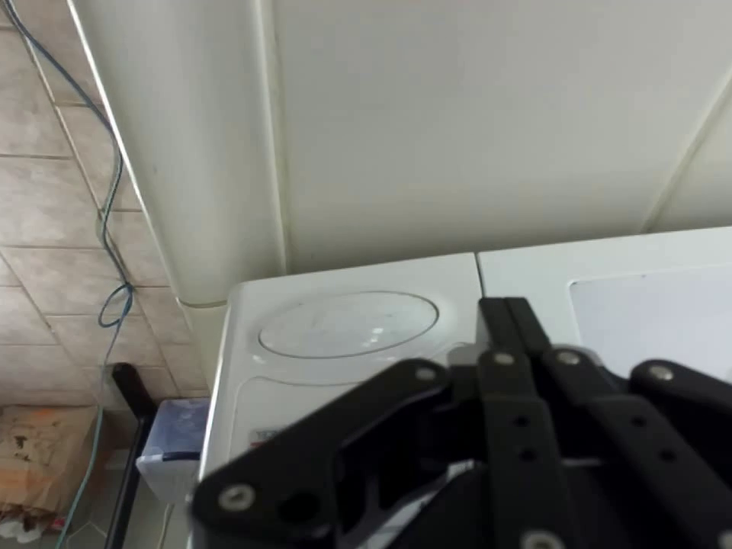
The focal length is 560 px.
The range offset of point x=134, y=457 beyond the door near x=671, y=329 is 198 cm.
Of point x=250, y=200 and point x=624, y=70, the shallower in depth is point x=624, y=70.
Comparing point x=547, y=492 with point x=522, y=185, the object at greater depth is point x=522, y=185.
